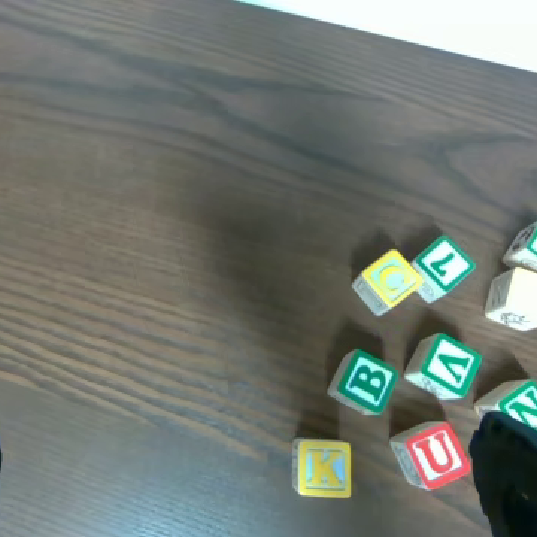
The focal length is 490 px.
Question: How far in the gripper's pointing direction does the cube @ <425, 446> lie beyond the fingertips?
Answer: 13.7 cm

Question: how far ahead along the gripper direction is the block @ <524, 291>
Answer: 20.0 cm

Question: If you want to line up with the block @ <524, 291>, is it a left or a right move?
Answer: right

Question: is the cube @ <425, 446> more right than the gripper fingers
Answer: yes

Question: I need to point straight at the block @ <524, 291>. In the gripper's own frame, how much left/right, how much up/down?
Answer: 18.7 cm right, 7.6 cm down

